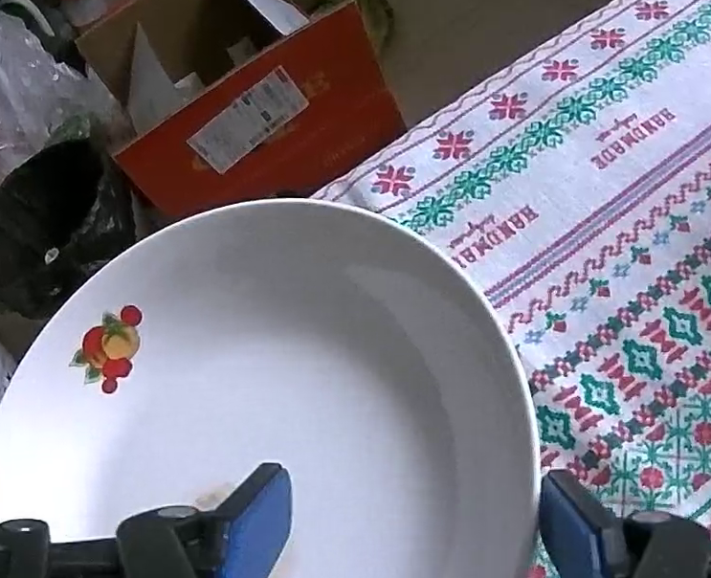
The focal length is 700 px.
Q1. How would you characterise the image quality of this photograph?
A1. Slightly soft and grainy, with muted lighting.

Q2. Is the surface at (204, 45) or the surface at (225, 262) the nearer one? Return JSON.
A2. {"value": "surface at (225, 262)"}

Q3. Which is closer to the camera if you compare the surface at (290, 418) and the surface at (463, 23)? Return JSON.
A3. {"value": "surface at (290, 418)"}

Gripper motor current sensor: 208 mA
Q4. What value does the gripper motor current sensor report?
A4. 208 mA.

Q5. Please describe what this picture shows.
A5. A large white dish with a fruit decoration is seen close up between gripper fingers, with a patterned cloth to the right and an open cardboard box and dark plastic bag behind it.

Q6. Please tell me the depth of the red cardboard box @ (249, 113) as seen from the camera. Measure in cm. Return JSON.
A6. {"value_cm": 74.6}

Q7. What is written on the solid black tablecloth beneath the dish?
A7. The tablecloth is not solid black; it is white with red, green and purple patterns, and it bears the word "HANDMADE".

